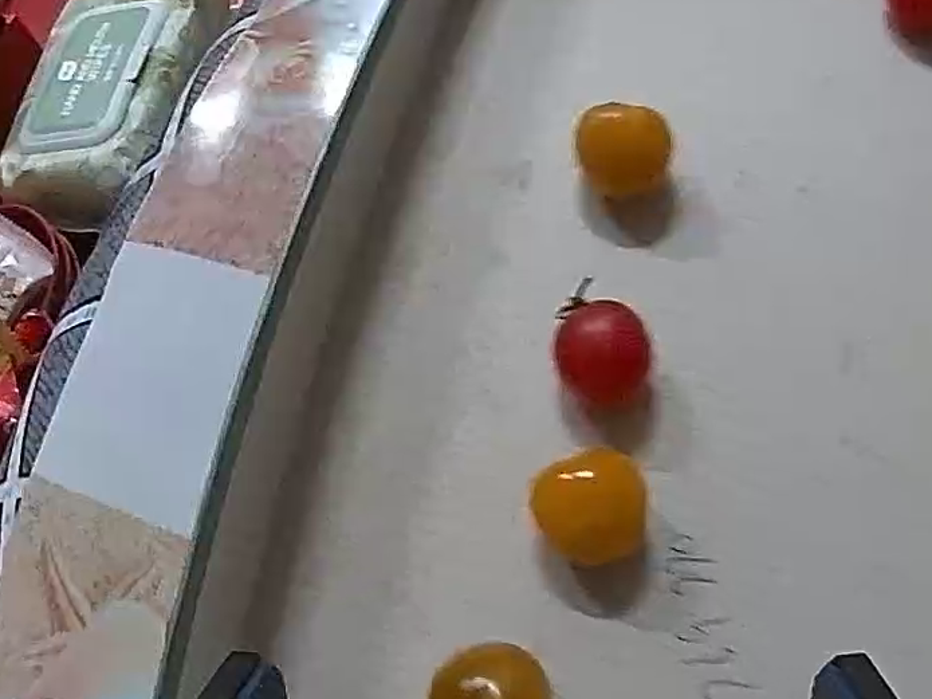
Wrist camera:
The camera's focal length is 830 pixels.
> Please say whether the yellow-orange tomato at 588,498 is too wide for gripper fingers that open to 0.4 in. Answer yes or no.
Yes
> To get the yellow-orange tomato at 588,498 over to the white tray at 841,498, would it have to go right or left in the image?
Right
